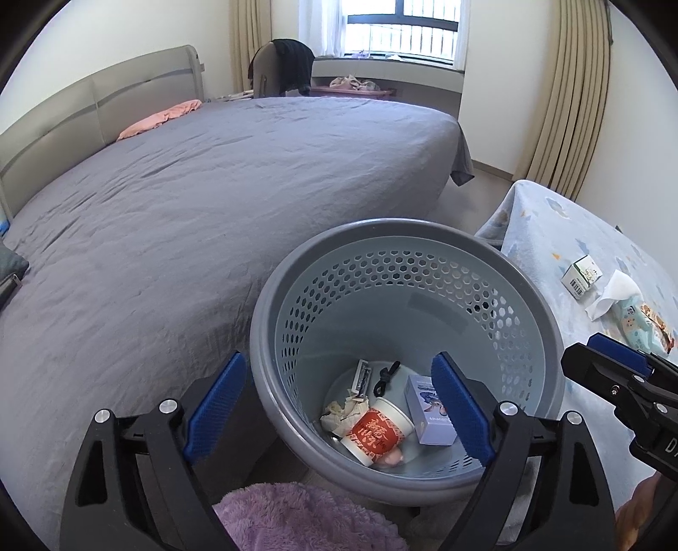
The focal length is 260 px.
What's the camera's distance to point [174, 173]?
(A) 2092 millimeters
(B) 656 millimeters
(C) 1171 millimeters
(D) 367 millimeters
(D) 367 millimeters
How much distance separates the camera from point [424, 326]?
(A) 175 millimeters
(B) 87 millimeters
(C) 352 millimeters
(C) 352 millimeters
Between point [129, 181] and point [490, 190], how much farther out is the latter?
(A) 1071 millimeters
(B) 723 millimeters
(A) 1071 millimeters
